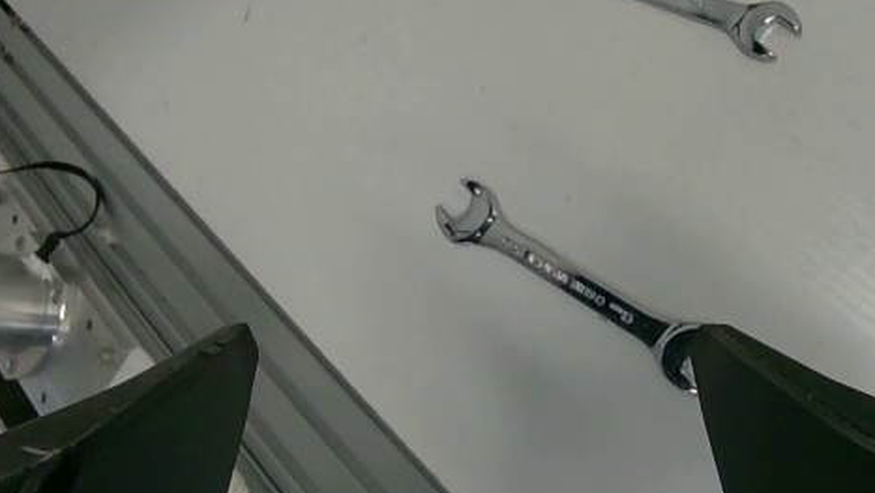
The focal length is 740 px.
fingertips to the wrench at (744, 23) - 0.235 metres.
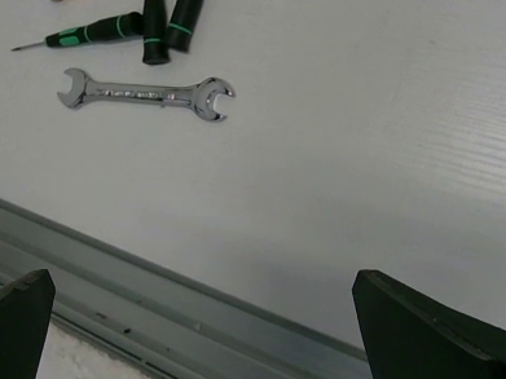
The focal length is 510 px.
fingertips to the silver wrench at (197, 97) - 0.216 metres.
